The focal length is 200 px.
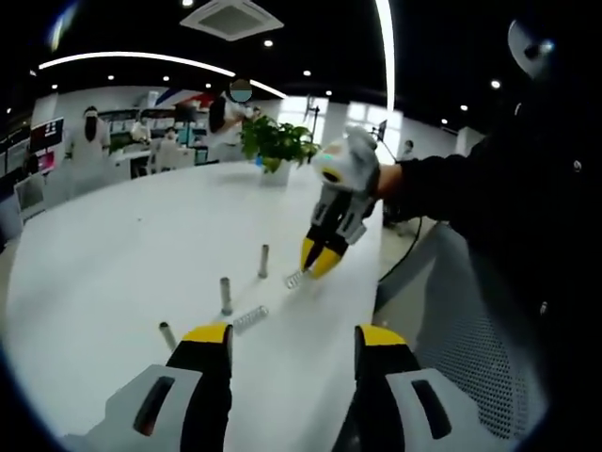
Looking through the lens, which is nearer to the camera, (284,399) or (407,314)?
(284,399)

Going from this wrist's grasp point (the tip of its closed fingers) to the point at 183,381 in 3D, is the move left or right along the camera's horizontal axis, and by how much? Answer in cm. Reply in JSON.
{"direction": "left", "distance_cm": 4.6}

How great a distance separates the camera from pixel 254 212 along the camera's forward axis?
0.58 metres

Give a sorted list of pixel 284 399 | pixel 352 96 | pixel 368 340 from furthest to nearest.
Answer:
pixel 352 96 > pixel 284 399 > pixel 368 340

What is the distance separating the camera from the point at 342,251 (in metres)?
0.26

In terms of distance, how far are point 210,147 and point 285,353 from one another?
64.15 inches

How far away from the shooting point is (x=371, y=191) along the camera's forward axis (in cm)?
24.7

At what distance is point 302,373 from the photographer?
7.14 inches

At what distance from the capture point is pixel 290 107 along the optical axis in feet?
14.65

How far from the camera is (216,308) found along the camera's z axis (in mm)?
245

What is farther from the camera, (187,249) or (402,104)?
(402,104)

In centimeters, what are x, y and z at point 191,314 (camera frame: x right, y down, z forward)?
(-14.3, 10.7, 22.4)

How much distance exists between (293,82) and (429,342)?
529.8 centimetres

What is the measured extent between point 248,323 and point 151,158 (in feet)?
9.59

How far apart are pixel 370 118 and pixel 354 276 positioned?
15.523 ft

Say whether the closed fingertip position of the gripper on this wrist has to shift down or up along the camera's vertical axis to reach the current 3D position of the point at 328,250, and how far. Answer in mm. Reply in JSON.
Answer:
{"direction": "up", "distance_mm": 37}

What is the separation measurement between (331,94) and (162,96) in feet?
13.74

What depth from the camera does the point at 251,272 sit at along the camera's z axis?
1.082 ft

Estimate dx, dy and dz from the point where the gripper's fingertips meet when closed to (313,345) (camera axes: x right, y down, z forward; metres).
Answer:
(0.016, 0.079, 0.104)

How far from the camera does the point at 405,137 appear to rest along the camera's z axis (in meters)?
3.64

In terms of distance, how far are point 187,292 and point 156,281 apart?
0.07 meters

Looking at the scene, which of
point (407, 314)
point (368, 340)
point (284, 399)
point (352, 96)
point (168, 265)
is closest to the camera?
point (368, 340)

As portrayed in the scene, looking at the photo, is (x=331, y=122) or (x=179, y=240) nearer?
(x=179, y=240)

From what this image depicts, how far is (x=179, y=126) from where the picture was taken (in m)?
3.12

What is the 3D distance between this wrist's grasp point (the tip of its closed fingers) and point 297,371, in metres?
0.12

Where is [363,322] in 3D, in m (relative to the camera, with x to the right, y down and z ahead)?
(0.096, 0.130, 0.261)

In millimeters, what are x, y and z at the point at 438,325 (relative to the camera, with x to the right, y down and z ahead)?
(171, 111, 179)
